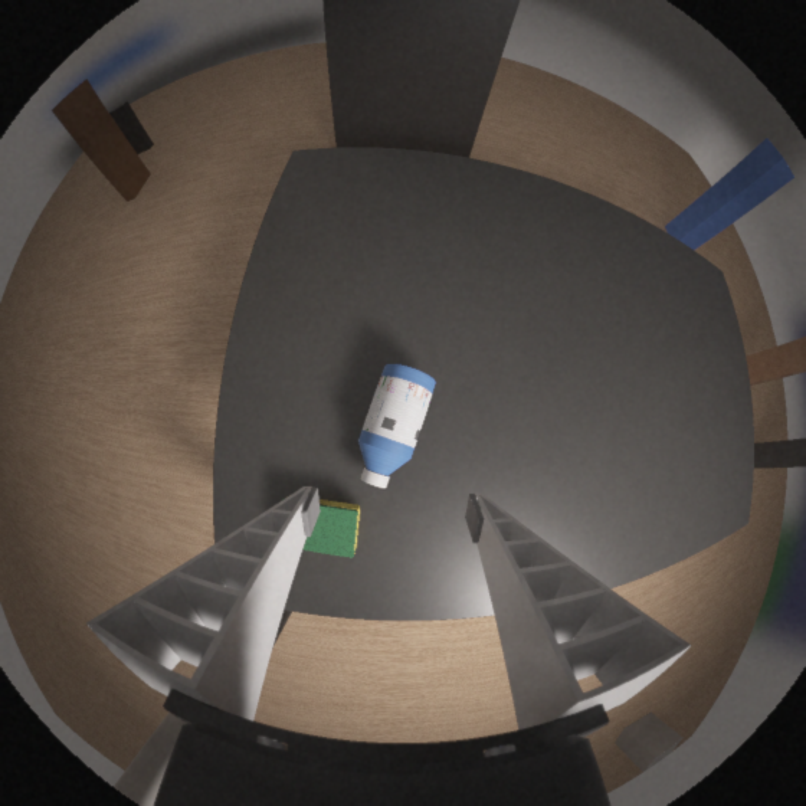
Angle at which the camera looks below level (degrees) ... 81
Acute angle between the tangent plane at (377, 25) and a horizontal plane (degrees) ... 90
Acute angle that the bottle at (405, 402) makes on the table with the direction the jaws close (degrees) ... 74
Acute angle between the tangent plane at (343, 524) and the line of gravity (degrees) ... 90
